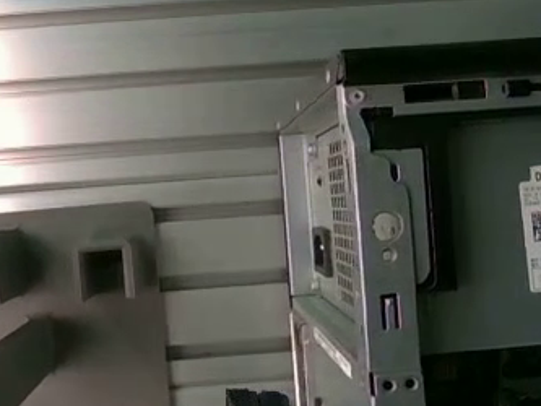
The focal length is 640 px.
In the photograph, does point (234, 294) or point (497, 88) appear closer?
point (497, 88)

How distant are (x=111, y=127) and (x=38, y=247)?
8.1 cm

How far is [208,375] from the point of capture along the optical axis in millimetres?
372

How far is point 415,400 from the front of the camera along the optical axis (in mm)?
206

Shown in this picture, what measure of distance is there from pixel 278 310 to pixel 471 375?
0.360 feet

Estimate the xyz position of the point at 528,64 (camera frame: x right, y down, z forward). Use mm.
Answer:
(84, -45, 215)

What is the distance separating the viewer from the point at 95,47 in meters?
0.365

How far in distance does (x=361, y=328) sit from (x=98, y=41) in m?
0.243

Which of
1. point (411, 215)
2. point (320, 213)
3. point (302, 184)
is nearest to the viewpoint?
point (411, 215)

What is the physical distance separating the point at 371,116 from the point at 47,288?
0.230 m

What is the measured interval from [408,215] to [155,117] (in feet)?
0.667

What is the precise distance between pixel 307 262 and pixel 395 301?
0.528 feet

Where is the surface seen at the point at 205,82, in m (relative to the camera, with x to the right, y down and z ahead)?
(-0.038, -0.071, 0.372)

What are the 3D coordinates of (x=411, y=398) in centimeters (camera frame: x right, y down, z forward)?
(4.3, 6.1, 20.6)

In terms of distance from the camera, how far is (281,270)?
377 mm

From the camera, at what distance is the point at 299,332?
34.5 centimetres

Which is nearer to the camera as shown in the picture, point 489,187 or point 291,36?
point 489,187

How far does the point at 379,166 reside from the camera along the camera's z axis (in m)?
0.205

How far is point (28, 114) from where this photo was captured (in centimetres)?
36.1

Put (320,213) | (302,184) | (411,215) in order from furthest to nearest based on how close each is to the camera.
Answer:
(302,184)
(320,213)
(411,215)

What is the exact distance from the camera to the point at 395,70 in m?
0.210

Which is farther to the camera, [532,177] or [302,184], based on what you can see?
[302,184]

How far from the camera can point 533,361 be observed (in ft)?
1.191
